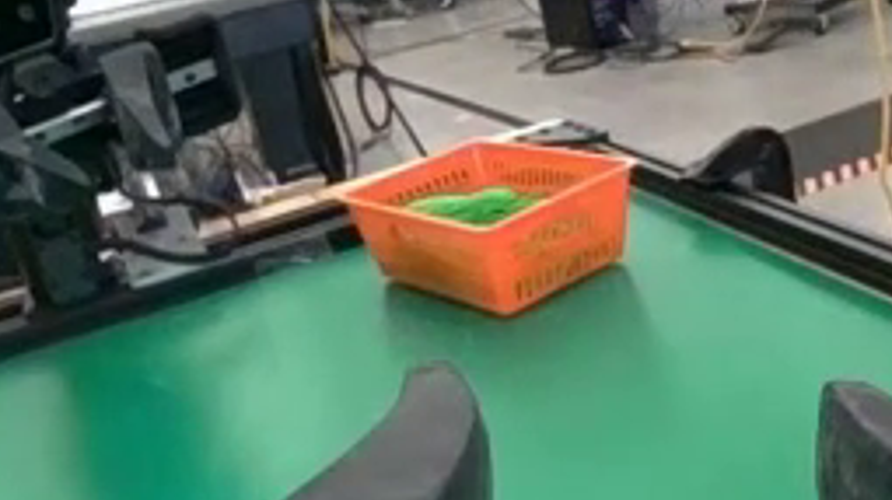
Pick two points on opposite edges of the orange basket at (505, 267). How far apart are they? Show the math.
Actual size ~ 15.9 cm
Edges: (358, 229), (624, 229)
Size in pixels = 624 - 358 = 266 px
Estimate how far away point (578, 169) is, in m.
0.67
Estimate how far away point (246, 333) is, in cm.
64.9
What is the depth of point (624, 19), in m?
5.27
